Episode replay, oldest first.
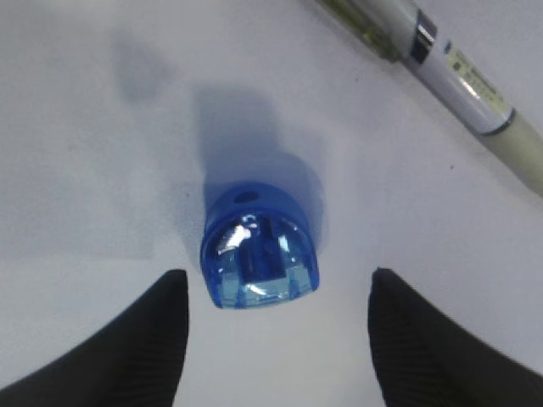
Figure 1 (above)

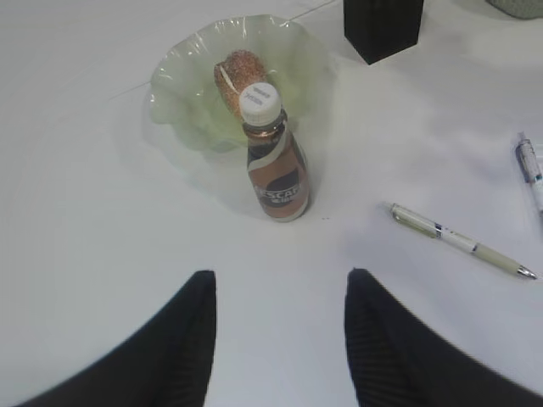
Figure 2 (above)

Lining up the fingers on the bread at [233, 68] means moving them 0.050 meters to the left and 0.030 meters up.
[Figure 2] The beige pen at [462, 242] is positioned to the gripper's right.
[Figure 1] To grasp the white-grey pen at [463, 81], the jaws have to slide right.
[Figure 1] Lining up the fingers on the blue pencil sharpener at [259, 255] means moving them 0.006 meters to the left and 0.009 meters up.
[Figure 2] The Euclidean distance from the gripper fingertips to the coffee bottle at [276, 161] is 0.245 meters.
